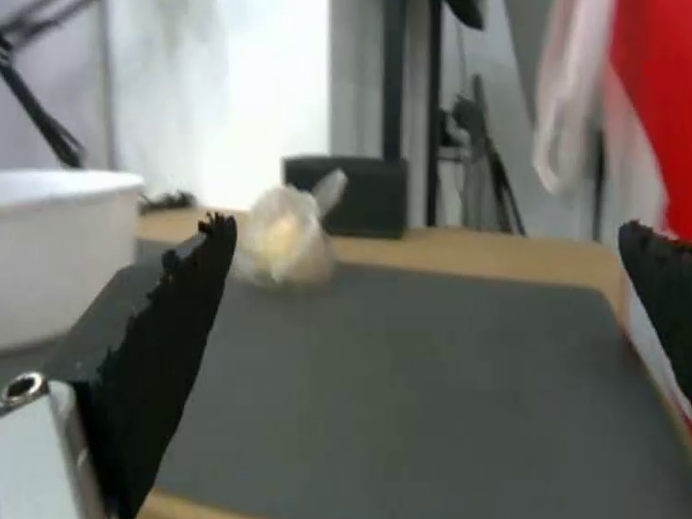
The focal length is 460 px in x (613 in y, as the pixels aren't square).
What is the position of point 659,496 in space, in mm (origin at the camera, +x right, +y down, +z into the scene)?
(173, 98, 240)

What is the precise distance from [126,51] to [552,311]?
3.238 ft

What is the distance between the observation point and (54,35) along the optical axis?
105.5 cm

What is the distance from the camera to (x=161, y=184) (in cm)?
106.8

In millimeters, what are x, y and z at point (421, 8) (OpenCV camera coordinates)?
(229, -574, 1356)

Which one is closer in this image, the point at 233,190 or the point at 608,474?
the point at 608,474

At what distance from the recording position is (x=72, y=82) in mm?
1060

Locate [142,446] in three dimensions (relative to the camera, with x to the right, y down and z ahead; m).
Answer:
(-0.036, 0.025, 0.087)

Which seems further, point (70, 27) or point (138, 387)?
point (70, 27)

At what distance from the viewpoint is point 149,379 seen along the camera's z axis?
90 millimetres

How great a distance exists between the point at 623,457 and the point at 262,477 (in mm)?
220

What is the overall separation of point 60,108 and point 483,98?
2350 mm

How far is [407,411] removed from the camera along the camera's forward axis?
1.098 feet

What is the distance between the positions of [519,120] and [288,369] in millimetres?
2717

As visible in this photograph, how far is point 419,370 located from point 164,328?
1.029 ft

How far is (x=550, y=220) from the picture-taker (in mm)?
2817

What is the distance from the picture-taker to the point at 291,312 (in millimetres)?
497

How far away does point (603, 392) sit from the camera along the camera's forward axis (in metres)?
0.333

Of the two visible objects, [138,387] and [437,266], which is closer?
[138,387]

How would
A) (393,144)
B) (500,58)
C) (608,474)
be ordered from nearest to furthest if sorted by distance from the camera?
(608,474)
(393,144)
(500,58)

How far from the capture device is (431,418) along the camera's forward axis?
1.070ft

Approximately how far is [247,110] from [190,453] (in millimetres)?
746

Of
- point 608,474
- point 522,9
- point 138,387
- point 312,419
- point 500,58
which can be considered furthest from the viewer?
point 500,58
